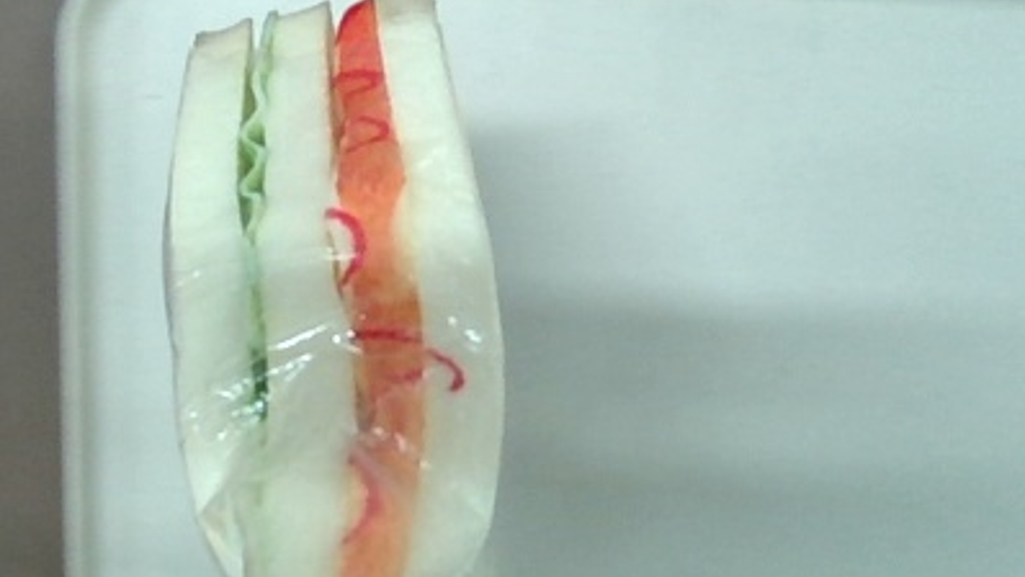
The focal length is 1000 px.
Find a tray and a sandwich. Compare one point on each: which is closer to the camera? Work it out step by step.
Tray: pixel (825, 310), depth ≈ 31.9 cm
Sandwich: pixel (333, 361), depth ≈ 13.5 cm
Comparison: 13.5 < 31.9
Closer to the camera: sandwich
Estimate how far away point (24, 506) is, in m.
0.341
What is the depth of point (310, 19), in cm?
17.2
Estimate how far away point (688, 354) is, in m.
0.323
